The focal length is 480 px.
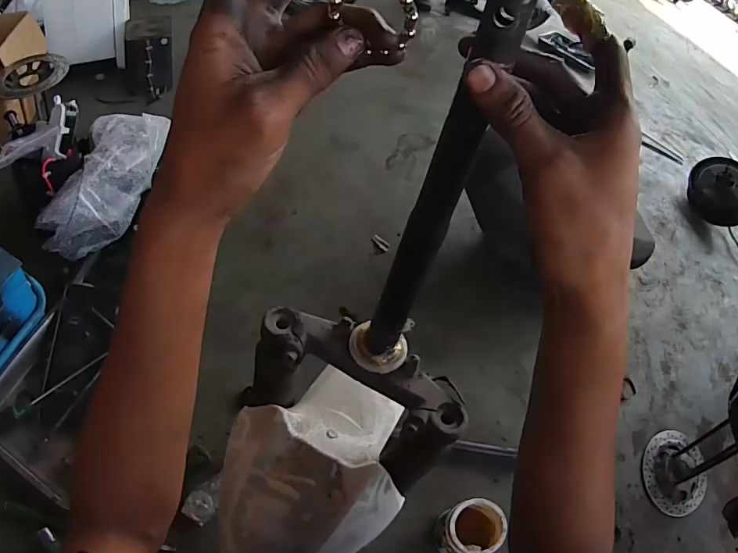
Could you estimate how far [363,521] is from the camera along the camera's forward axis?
1.681 feet

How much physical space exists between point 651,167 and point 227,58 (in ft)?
6.843

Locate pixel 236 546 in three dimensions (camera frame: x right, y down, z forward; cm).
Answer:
(-16.6, 35.0, 53.0)

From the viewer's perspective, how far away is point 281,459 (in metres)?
0.512

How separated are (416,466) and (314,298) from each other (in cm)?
60.3

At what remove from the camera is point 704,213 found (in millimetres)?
1631

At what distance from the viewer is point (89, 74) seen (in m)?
0.981

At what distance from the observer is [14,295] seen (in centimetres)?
68.7

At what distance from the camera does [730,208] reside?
57.98 inches

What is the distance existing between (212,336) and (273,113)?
83.6cm

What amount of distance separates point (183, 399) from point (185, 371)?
0.021m

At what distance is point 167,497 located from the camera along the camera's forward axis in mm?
294

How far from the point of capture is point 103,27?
1.209 meters

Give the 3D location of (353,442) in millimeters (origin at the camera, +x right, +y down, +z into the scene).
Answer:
(-18, 196, 545)

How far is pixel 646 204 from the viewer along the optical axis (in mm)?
1577

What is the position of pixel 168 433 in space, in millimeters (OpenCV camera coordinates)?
(-126, 102, 277)
